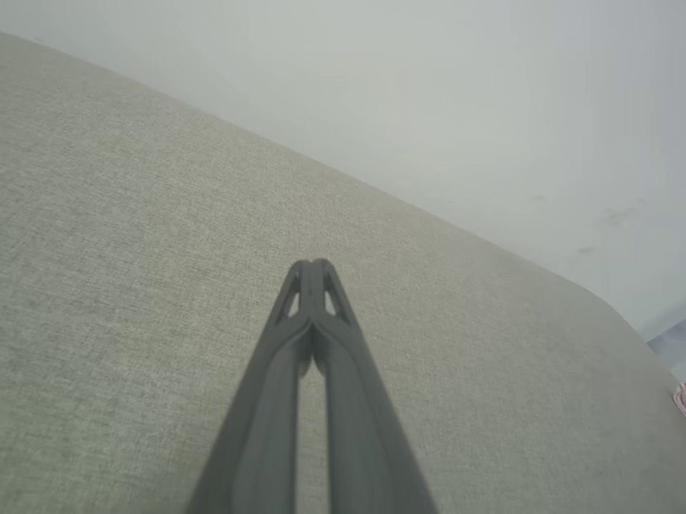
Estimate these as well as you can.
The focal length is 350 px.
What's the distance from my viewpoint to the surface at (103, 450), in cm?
about 14 centimeters
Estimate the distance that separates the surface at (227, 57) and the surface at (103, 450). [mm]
about 545 millimeters
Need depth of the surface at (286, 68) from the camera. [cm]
about 53 centimeters
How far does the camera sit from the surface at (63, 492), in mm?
about 122 millimeters
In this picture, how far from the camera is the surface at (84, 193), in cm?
about 21 centimeters
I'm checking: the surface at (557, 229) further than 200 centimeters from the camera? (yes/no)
no
